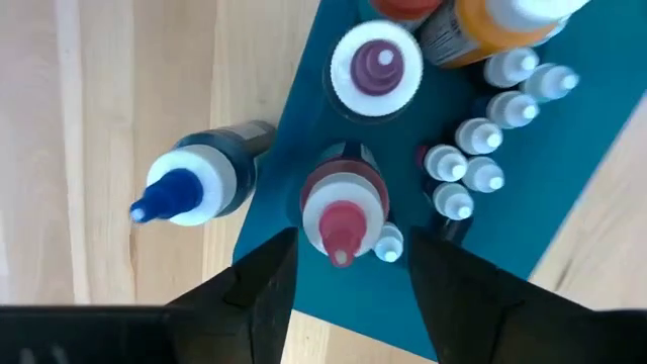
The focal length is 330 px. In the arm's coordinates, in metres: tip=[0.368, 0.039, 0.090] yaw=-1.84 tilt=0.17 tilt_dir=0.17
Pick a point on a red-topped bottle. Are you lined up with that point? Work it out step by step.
Red-topped bottle: pixel (344, 214)
Where the gripper would land: (356, 242)
Offset right in the image ≈ -0.003 m
Offset up in the image ≈ 0.013 m
Image right, in the arm's axes = (cos(yaw), sin(yaw)) = (cos(-1.84), sin(-1.84)) = (-0.266, -0.964)
Image up, in the arm's axes = (-sin(yaw), cos(yaw)) = (0.964, -0.266)
Move = offset right × image right + offset up × image up = -0.003 × (-0.266, -0.964) + 0.013 × (0.964, -0.266) = (0.013, -0.001) m
New position = tip + move = (0.368, 0.039) + (0.013, -0.001) = (0.381, 0.038) m
Length of the move = √(0.013² + (-0.001)²) = 0.013 m
Lined up (within 0.02 m)? 0.013 < 0.02, so yes
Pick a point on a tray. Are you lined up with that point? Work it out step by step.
Tray: pixel (571, 173)
Where the gripper would land: (356, 242)
Offset right in the image ≈ 0.103 m
Offset up in the image ≈ 0.016 m
Image right, in the arm's axes = (cos(yaw), sin(yaw)) = (cos(-1.84), sin(-1.84)) = (-0.266, -0.964)
Image up, in the arm's axes = (-sin(yaw), cos(yaw)) = (0.964, -0.266)
Move = offset right × image right + offset up × image up = 0.103 × (-0.266, -0.964) + 0.016 × (0.964, -0.266) = (-0.012, -0.104) m
New position = tip + move = (0.368, 0.039) + (-0.012, -0.104) = (0.356, -0.065) m
Length of the move = √((-0.012)² + (-0.104)²) = 0.105 m
Lined up (within 0.02 m)? 0.105 ≥ 0.02, so no
